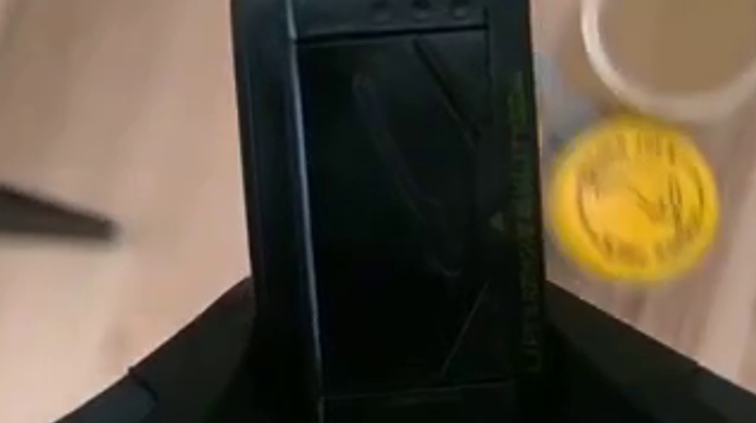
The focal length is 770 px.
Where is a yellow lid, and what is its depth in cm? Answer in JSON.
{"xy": [633, 203], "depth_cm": 22.6}
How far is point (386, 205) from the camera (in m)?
0.08
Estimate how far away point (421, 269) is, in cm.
8.1
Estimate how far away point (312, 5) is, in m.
0.08
